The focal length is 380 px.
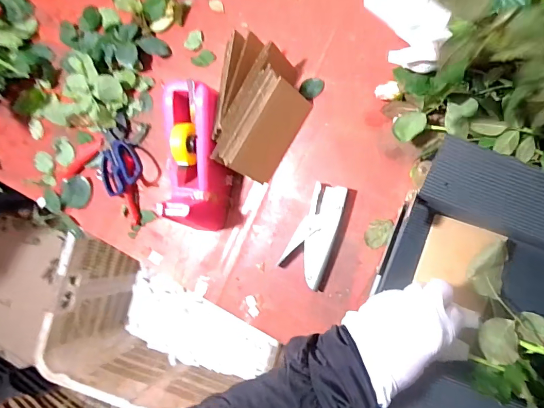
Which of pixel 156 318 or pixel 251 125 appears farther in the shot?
pixel 156 318

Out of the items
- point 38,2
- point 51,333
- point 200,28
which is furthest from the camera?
point 51,333

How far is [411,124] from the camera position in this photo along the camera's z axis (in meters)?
0.504

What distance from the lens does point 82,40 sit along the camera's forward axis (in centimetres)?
67.8

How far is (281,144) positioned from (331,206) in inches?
4.76

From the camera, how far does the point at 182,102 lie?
0.548 metres

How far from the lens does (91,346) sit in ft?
4.121

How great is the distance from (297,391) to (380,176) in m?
0.337

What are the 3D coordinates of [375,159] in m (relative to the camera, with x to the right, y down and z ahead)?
(0.153, -0.065, 0.550)

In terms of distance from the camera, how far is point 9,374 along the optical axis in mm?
1583

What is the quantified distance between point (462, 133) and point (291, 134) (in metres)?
0.241

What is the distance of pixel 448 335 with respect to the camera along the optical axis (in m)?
0.311

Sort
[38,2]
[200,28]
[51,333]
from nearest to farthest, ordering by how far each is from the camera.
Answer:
[200,28], [38,2], [51,333]

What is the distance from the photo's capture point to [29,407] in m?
1.451

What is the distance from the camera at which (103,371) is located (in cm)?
129.8

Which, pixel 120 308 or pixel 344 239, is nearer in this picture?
pixel 344 239

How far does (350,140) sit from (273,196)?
14.3 centimetres

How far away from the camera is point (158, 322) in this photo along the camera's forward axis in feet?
4.724

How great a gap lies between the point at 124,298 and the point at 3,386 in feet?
1.930

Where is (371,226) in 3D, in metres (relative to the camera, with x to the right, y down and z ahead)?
(0.145, 0.033, 0.544)

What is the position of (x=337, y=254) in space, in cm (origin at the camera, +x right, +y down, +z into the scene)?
(9.8, 7.4, 55.9)

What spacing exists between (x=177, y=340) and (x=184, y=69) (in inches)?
40.86

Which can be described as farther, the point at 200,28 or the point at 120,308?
the point at 120,308
